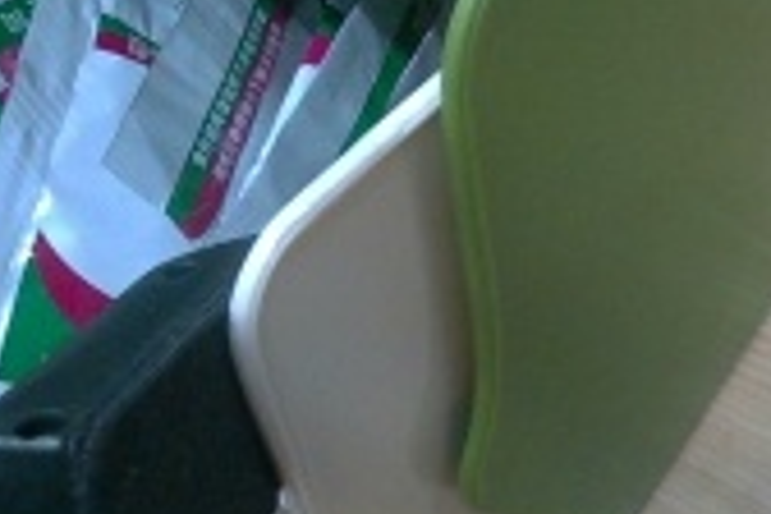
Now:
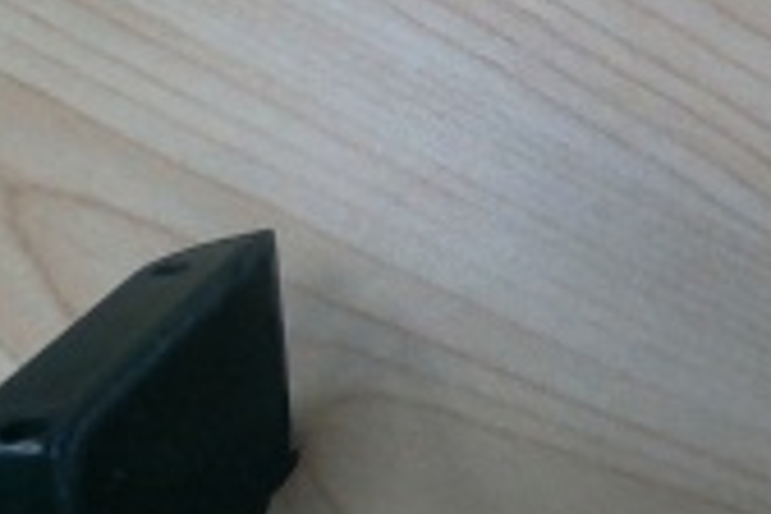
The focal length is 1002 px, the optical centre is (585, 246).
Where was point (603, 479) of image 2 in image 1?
out of view
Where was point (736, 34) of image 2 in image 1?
out of view
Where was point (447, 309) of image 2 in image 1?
out of view
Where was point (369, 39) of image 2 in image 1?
out of view
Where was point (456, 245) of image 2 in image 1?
out of view
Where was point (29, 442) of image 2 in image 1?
on the gripper
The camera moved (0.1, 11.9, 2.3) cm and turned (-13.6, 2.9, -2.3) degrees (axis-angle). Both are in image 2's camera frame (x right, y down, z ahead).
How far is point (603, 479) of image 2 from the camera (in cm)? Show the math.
Same point in image 1: out of view, so can't triangulate
Estimated depth: about 9.9 cm
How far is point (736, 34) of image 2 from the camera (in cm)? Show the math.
Same point in image 1: out of view, so can't triangulate
Estimated depth: about 12.5 cm
